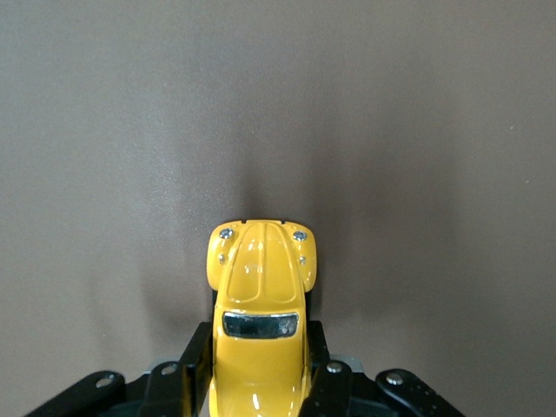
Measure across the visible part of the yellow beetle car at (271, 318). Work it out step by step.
Real size ≈ 3.6 cm
Edge pixels: (214, 318), (307, 318)
Size in the image = 307 - 214 = 93 px
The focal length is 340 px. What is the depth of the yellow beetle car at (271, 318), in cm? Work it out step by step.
Depth = focal length × real size / size in the image = 340 × 3.6 / 93 = 13.2 cm
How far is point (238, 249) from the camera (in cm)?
13.3
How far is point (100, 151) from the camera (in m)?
0.151
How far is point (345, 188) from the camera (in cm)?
15.9
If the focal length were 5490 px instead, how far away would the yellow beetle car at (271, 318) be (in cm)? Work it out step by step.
Depth = focal length × real size / size in the image = 5490 × 3.6 / 93 = 212.5 cm
